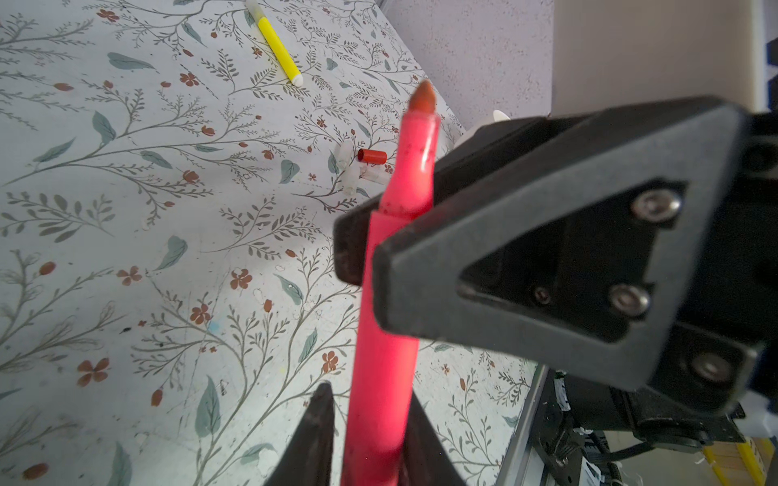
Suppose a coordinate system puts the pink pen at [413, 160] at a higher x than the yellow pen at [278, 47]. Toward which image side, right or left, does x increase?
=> right
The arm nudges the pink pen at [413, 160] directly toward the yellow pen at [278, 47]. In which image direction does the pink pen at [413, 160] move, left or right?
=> left
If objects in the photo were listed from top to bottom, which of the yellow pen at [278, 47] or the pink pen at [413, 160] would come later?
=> the pink pen
